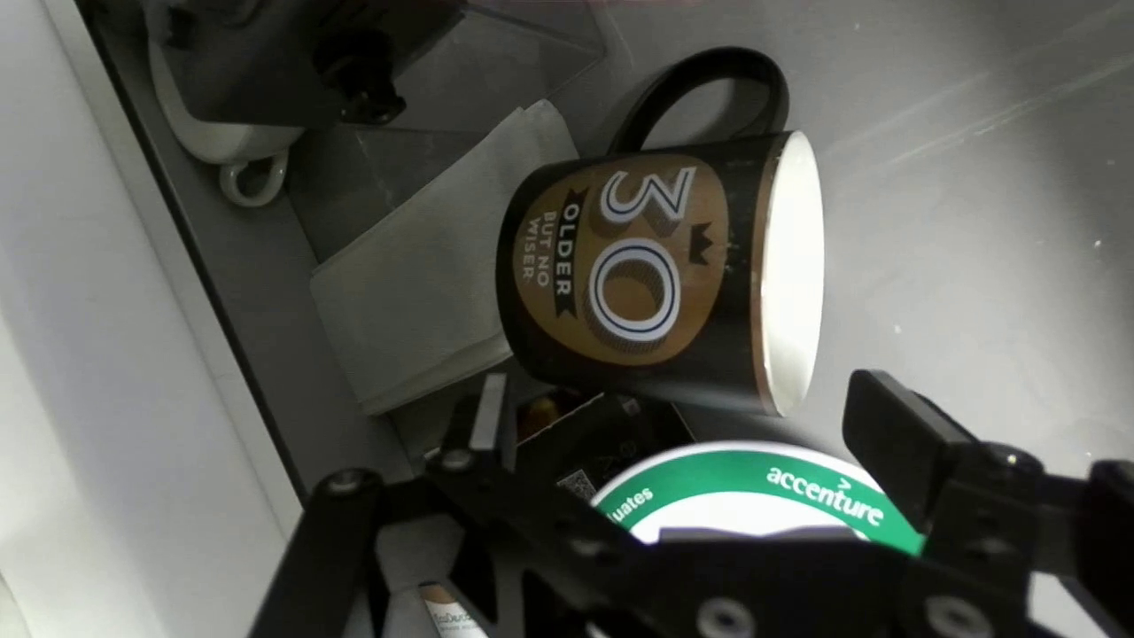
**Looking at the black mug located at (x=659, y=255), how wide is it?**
11.8 cm or so.

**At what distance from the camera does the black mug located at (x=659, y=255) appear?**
17.3 cm or so.

